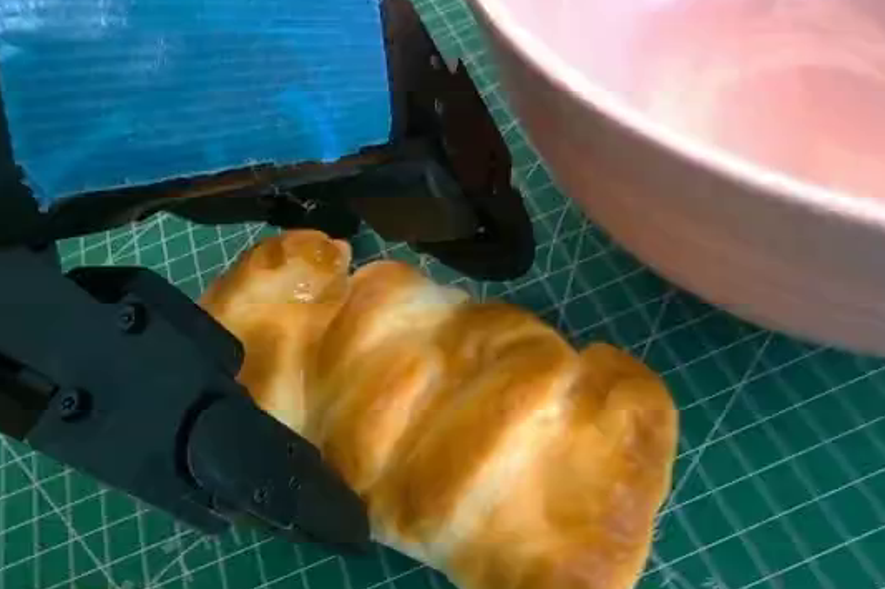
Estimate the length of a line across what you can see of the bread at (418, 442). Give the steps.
Actual size: about 5.5 cm
Opposite edges: (377, 540), (479, 300)
Apparent size = sqrt((479 - 377)^2 + (540 - 300)^2) = 261 px
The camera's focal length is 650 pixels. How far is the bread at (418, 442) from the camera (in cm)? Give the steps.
Depth = focal length * actual size / apparent size = 650 * 5.5 / 261 = 13.7 cm
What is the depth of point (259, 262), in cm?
15.7
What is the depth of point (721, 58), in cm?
20.3
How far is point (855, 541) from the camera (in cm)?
13.7
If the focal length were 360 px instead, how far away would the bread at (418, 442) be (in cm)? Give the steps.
Depth = focal length * actual size / apparent size = 360 * 5.5 / 261 = 7.6 cm
